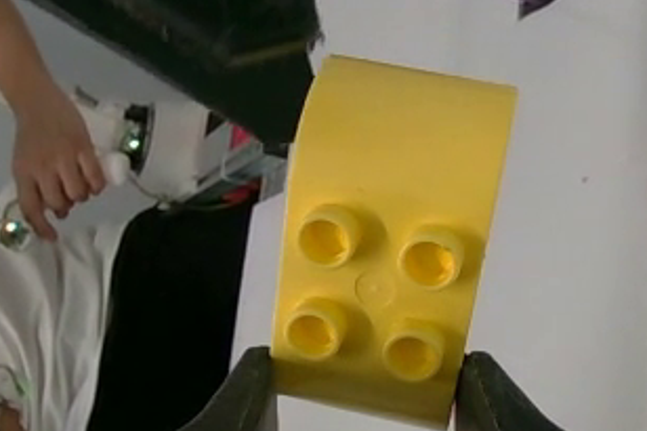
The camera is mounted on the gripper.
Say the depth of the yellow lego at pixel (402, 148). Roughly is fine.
approximately 12 centimeters

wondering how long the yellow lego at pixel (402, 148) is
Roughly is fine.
approximately 5 centimeters

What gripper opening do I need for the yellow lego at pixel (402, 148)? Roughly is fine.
approximately 3 centimeters

